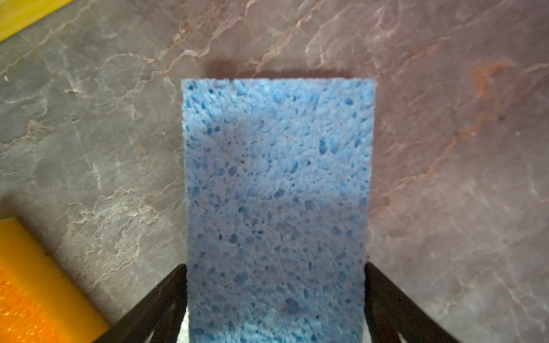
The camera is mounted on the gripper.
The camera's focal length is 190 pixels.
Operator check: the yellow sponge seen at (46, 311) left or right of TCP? Left
